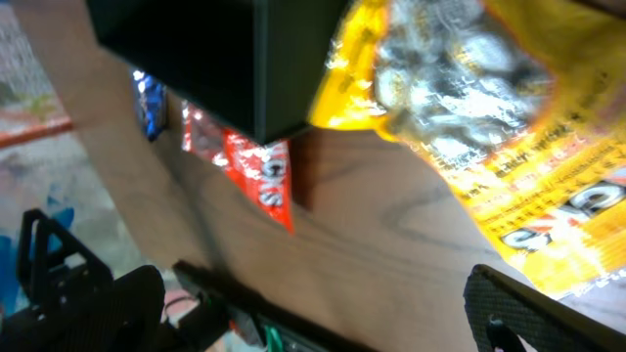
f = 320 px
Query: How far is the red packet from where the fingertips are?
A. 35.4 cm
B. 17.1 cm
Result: B. 17.1 cm
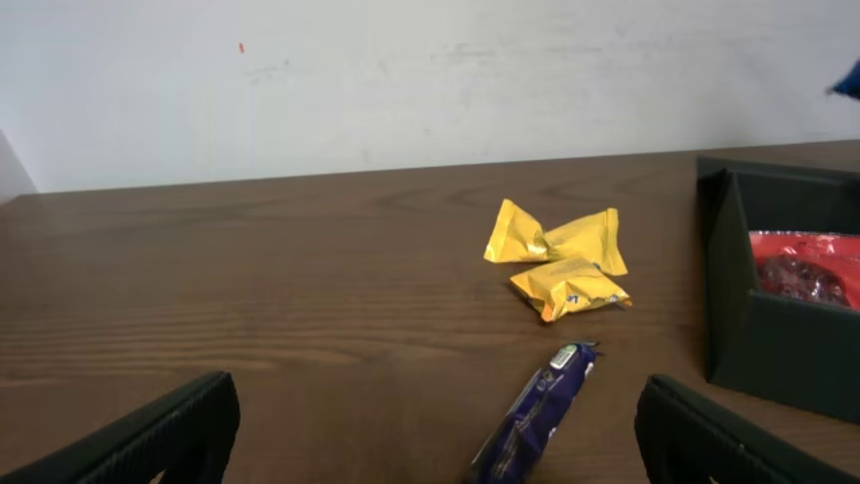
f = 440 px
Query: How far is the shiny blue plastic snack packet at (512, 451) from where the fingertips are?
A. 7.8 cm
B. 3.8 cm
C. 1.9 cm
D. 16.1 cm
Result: D. 16.1 cm
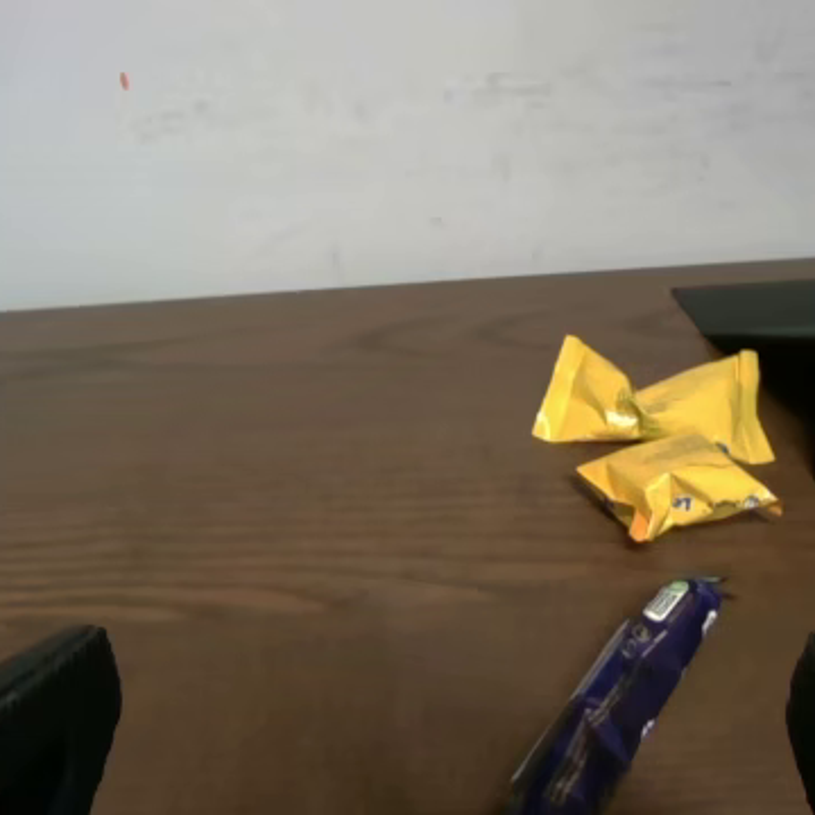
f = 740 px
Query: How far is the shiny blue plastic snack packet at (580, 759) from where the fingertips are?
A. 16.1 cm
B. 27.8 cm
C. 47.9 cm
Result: A. 16.1 cm
